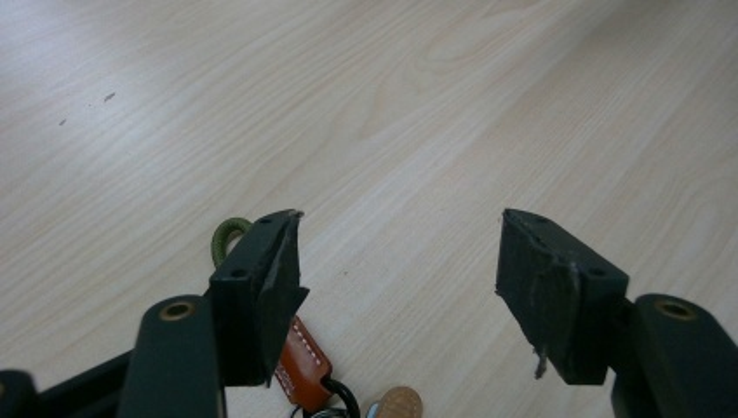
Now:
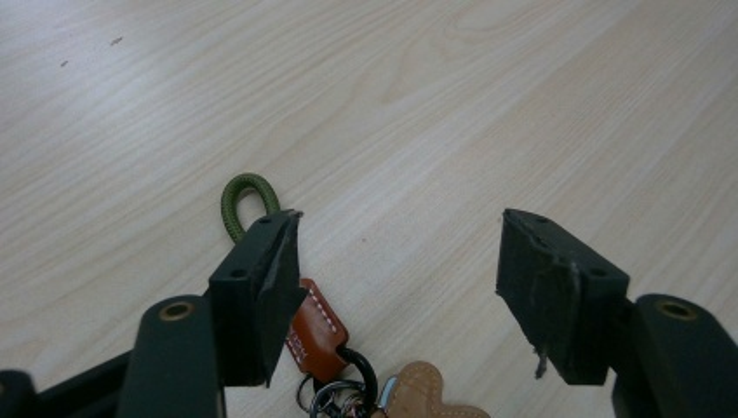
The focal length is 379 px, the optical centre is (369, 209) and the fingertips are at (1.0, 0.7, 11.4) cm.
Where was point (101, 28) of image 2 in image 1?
[96, 85]
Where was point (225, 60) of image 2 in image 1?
[211, 107]
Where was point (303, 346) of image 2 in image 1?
[291, 380]
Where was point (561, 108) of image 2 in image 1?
[528, 132]
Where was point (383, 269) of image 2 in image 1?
[364, 299]
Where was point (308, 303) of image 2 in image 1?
[294, 339]
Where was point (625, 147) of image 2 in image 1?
[590, 165]
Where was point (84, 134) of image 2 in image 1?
[84, 189]
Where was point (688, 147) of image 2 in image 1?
[650, 161]
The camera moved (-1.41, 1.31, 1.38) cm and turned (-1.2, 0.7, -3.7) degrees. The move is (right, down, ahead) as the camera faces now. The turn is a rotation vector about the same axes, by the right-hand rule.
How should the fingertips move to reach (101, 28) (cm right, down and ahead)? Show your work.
In image 1: (96, 85)
Lens distortion: small
Without the rotation = (96, 85) rotated by (1.2, -0.7, 3.7) degrees = (96, 57)
Parallax in y = 57 - 28 = 29 px
Pixels from centre = 57 - 209 = -152 px
Depth = (focal length × move down - pixels from centre × move ahead) / parallax = (379 × 1.31 - (-152) × 1.38) / 29 = (496.49 - (-209.76)) / 29 = 706.25 / 29 = 24.4 cm
Right of the camera ≈ -17.4 cm
Down from the camera ≈ -11.7 cm
From the fingertips = (right, down, depth) - fingertips = (-17.4, -11.7, 24.4) - (1.0, 0.7, 11.4) = (-18.4, -12.4, 13.0) cm
Between the fingers? no
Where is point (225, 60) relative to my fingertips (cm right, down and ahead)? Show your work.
In image 1: (211, 107)
Lens distortion: small
Without the rotation = (211, 107) rotated by (1.2, -0.7, 3.7) degrees = (212, 88)
Parallax in y = 88 - 60 = 28 px
Pixels from centre = 88 - 209 = -121 px
Depth = (focal length × move down - pixels from centre × move ahead) / parallax = (379 × 1.31 - (-121) × 1.38) / 28 = (496.49 - (-166.98)) / 28 = 663.47 / 28 = 23.7 cm
Right of the camera = (x - centre x) × depth / focal length = (225 - 369) × 23.7 / 379 = -9.0 cm
Down from the camera = (y - centre y) × depth / focal length = (60 - 209) × 23.7 / 379 = -9.3 cm
From the fingertips = (right, down, depth) - fingertips = (-9.0, -9.3, 23.7) - (1.0, 0.7, 11.4) = (-10.0, -10.0, 12.3) cm
Between the fingers? no
